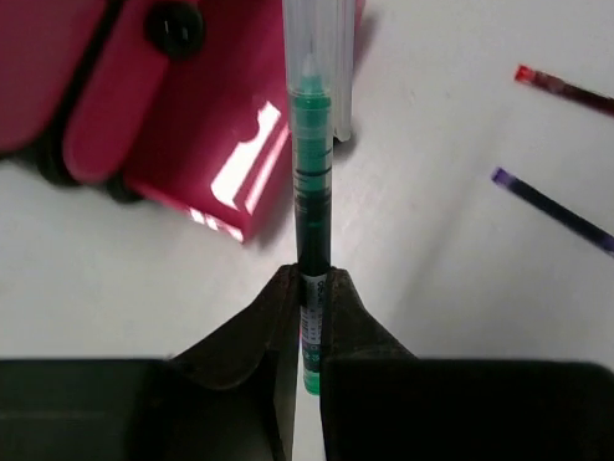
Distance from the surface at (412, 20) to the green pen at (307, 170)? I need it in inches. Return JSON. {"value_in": 10.1}
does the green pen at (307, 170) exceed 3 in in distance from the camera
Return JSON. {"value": true}
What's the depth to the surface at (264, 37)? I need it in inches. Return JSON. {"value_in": 13.3}
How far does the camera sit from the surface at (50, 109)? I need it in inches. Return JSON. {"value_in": 8.6}
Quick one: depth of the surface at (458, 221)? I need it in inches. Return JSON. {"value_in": 12.2}
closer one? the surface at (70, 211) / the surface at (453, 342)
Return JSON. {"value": "surface at (453, 342)"}
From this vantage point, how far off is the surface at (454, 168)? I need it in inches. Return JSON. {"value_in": 12.3}
